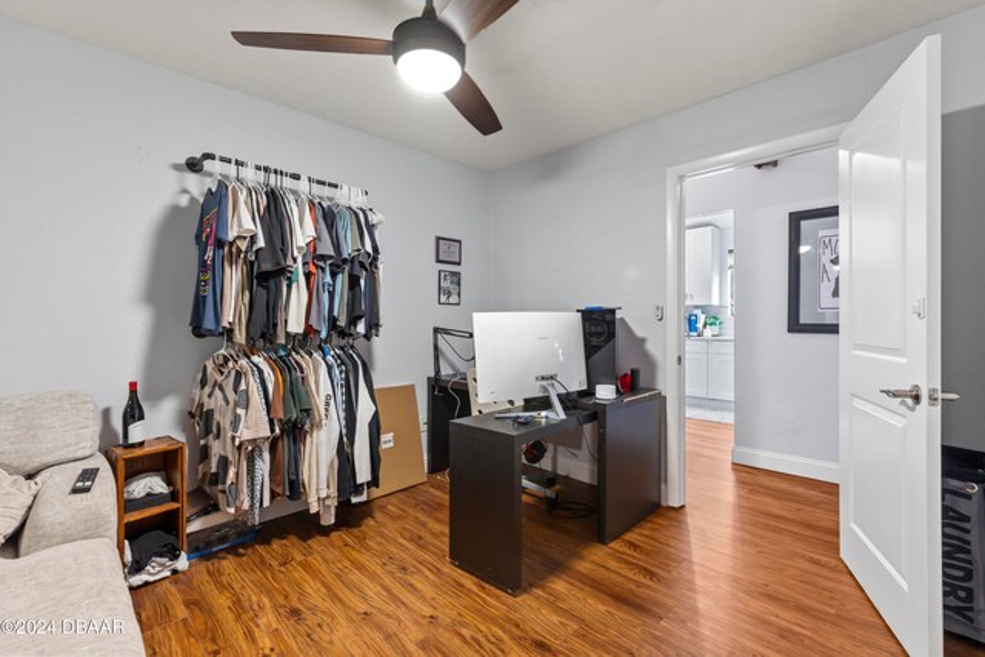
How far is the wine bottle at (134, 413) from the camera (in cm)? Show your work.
Opposite edges: (134, 381), (132, 446)
True size ≈ 31.5 cm
Apparent size = √((134 - 132)² + (446 - 381)²) = 65 px
Focal length ≈ 460 px
Depth = focal length × true size / apparent size = 460 × 31.5 / 65 = 222.9 cm
